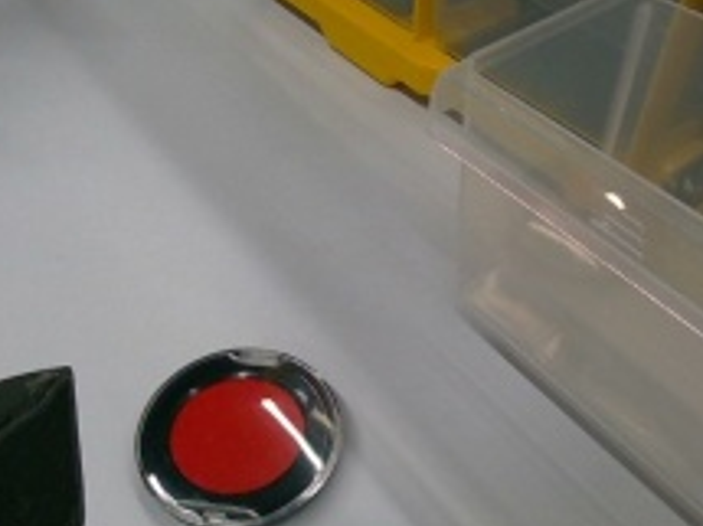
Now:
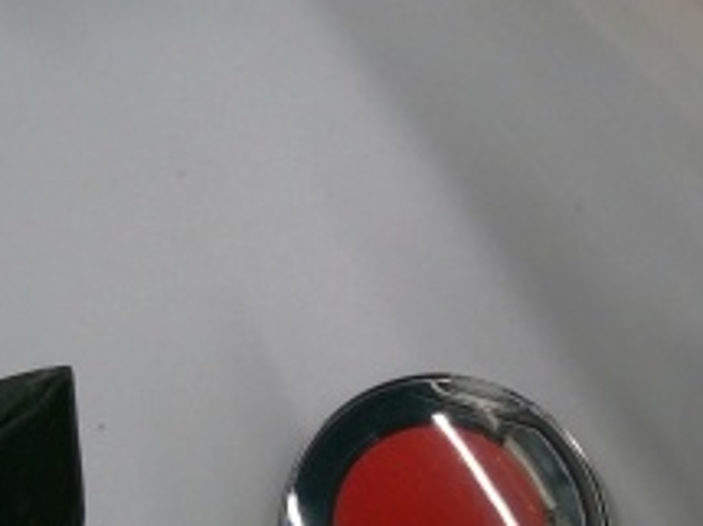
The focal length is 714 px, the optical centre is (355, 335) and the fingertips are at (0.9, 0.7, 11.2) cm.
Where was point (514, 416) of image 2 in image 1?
[282, 366]
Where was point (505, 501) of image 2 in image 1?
[279, 416]
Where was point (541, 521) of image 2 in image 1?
[302, 422]
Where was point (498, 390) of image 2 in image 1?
[273, 355]
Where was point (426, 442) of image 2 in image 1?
[227, 390]
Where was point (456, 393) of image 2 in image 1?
[245, 358]
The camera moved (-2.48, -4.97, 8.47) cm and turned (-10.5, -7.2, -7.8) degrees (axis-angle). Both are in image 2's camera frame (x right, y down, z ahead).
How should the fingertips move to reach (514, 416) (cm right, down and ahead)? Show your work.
In image 1: (282, 366)
Lens distortion: small
With the camera's turn undone = (282, 366) rotated by (10.5, 7.2, 7.8) degrees = (377, 231)
Disparity in y = 231 - 416 = -185 px
Pixels from centre = 231 - 335 = -104 px
Depth = (focal length * move down - pixels from centre * move ahead) / disparity = (714 * (-4.97) - (-104) * 8.47) / (-185) = (-3548.58 - (-880.88)) / (-185) = -2667.7 / (-185) = 14.4 cm
Right of the camera = (x - centre x) * depth / focal length = (514 - 355) * 14.4 / 714 = 3.2 cm
Down from the camera = (y - centre y) * depth / focal length = (416 - 335) * 14.4 / 714 = 1.6 cm
Offset = (right, down, depth) - fingertips = (3.2, 1.6, 14.4) - (0.9, 0.7, 11.2) = (2.3, 0.9, 3.2) cm
Would the fingertips close on that exact spot? no
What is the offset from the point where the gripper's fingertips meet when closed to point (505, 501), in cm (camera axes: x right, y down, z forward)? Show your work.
In image 1: (279, 416)
Lens distortion: small
With the camera's turn undone = (279, 416) rotated by (10.5, 7.2, 7.8) degrees = (368, 280)
Disparity in y = 280 - 501 = -221 px
Pixels from centre = 280 - 335 = -55 px
Depth = (focal length * move down - pixels from centre * move ahead) / disparity = (714 * (-4.97) - (-55) * 8.47) / (-221) = (-3548.58 - (-465.85)) / (-221) = -3082.73 / (-221) = 13.9 cm
Right of the camera = (x - centre x) * depth / focal length = (505 - 355) * 13.9 / 714 = 2.9 cm
Down from the camera = (y - centre y) * depth / focal length = (501 - 335) * 13.9 / 714 = 3.2 cm
Offset = (right, down, depth) - fingertips = (2.9, 3.2, 13.9) - (0.9, 0.7, 11.2) = (2.0, 2.5, 2.7) cm
Would the fingertips close on that exact spot? no
